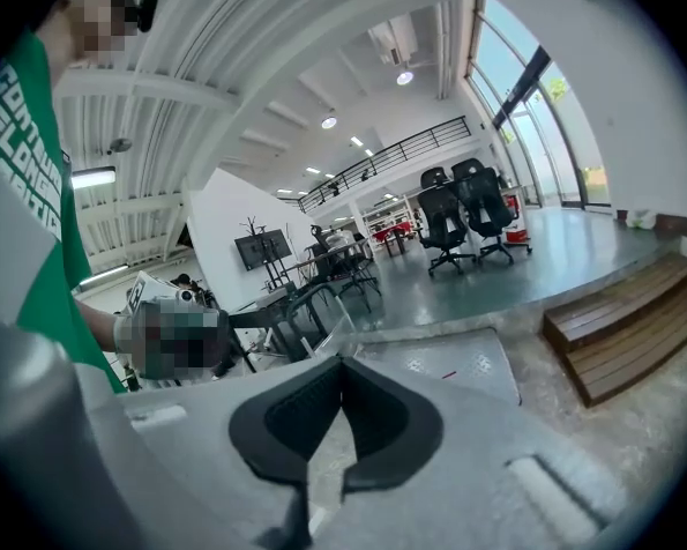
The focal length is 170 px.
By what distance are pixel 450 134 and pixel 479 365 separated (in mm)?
7370

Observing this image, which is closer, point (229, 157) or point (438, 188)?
point (438, 188)

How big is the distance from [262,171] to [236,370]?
25.985 feet

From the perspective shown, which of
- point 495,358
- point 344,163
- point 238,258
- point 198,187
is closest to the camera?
point 495,358

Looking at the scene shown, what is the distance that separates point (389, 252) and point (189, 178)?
437.3 centimetres

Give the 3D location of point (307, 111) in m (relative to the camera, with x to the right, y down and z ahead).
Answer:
(-1.267, -5.760, 4.686)

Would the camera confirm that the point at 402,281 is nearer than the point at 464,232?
No

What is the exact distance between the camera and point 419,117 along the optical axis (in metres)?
4.695

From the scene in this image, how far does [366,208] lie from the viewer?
23.440 ft

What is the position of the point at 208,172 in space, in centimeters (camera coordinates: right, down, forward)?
(-175.6, -131.2, 171.6)

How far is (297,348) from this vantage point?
148.4 centimetres

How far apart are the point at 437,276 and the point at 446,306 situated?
2.497ft

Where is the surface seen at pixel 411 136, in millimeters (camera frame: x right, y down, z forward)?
(2475, -4971, 5042)

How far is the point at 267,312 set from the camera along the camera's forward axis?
121.0cm

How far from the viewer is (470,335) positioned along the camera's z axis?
1040 mm

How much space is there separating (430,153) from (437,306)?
614.8 centimetres

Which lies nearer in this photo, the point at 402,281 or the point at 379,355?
the point at 379,355

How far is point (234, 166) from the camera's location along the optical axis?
224.40 inches

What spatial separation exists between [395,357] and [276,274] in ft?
10.272

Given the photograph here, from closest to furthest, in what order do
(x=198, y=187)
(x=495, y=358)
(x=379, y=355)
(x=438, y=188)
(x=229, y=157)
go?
(x=495, y=358), (x=379, y=355), (x=438, y=188), (x=198, y=187), (x=229, y=157)

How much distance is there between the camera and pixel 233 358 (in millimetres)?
2453

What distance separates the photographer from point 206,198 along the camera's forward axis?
206.2cm

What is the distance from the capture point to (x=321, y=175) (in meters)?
7.396
